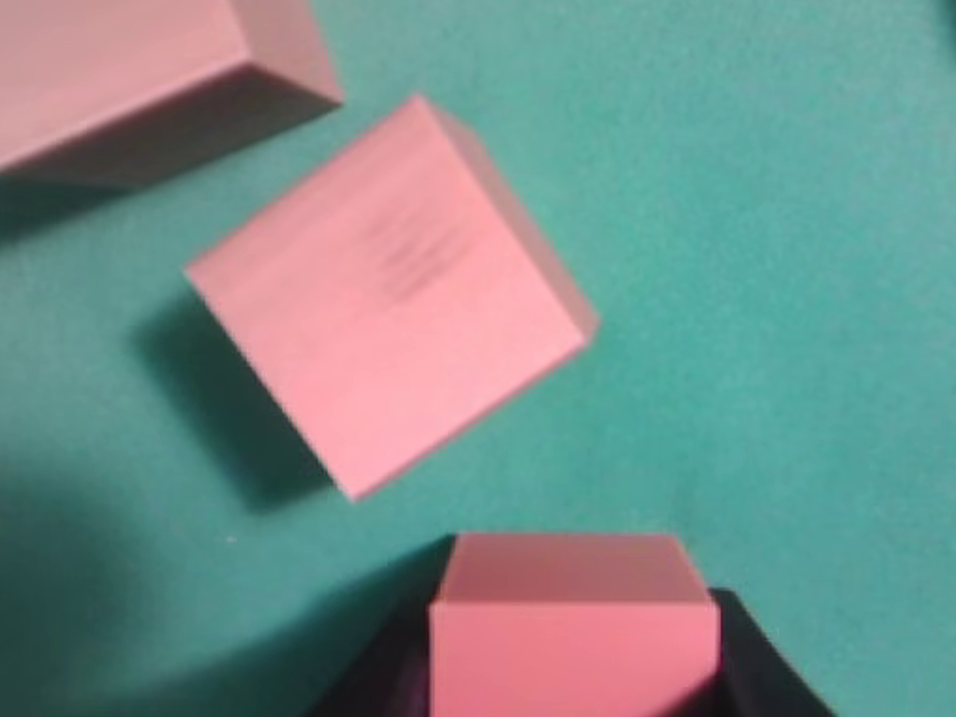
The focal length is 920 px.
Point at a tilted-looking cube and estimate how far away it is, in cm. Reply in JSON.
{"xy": [388, 288], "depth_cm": 9.4}
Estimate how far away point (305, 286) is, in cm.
9.4
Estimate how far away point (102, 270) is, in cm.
12.6
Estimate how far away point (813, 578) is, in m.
0.126
